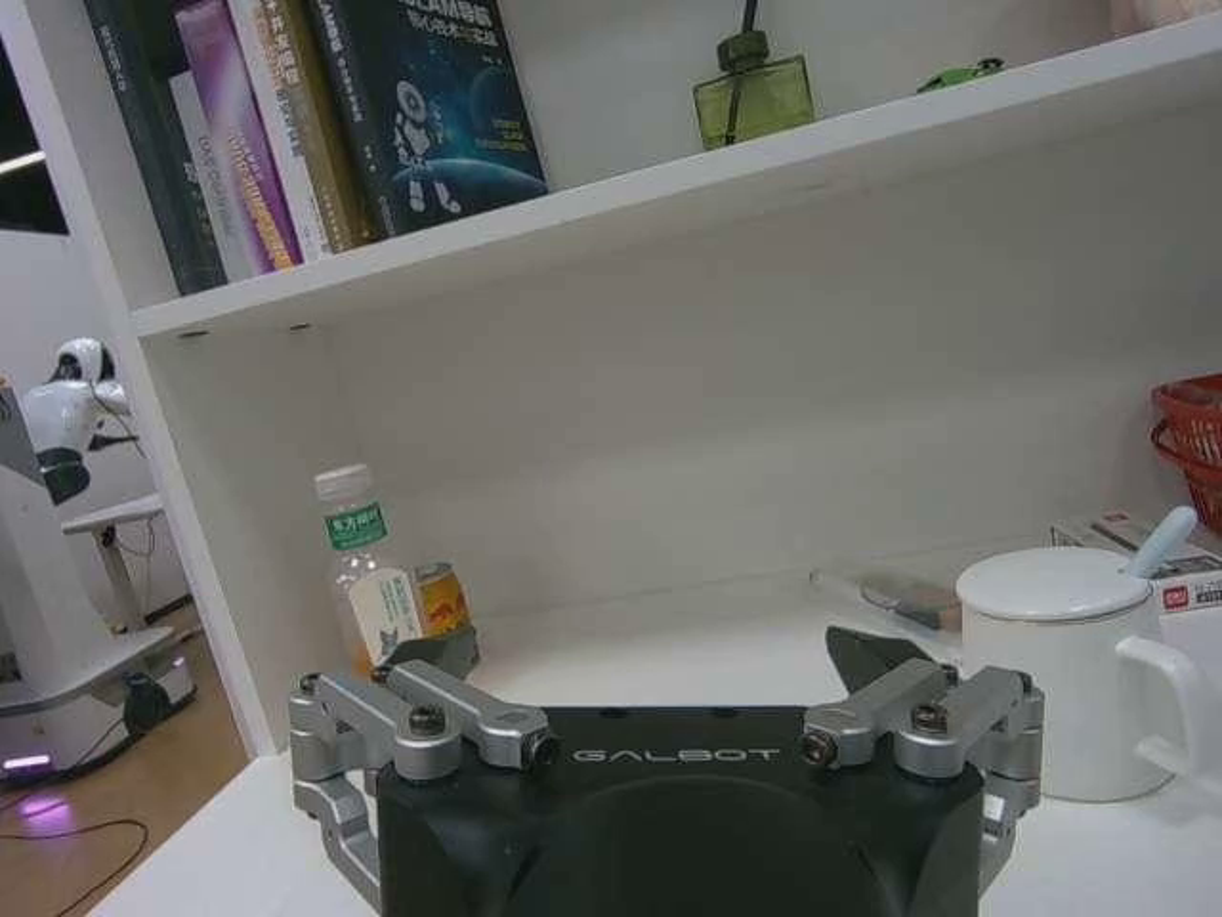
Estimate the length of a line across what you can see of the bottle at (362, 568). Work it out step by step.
True size: about 4.4 cm
Opposite edges: (330, 577), (391, 562)
Size in the image = sqrt((391 - 330)^2 + (577 - 562)^2) = 63 px
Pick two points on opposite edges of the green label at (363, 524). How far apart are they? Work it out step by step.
True size: about 3.9 cm
Opposite edges: (328, 536), (383, 519)
Size in the image = sqrt((383 - 328)^2 + (536 - 519)^2) = 58 px
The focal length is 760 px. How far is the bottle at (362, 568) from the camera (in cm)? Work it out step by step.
Distance = focal length * true size / size in the image = 760 * 4.4 / 63 = 53.1 cm
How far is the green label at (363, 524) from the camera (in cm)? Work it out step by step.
Distance = focal length * true size / size in the image = 760 * 3.9 / 58 = 51.1 cm
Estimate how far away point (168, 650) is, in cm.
271.1
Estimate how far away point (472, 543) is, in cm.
75.1
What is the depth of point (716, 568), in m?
0.711
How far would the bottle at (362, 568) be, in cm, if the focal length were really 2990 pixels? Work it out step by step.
Distance = focal length * true size / size in the image = 2990 * 4.4 / 63 = 208.8 cm
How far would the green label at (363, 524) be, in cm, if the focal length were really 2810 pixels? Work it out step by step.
Distance = focal length * true size / size in the image = 2810 * 3.9 / 58 = 188.9 cm
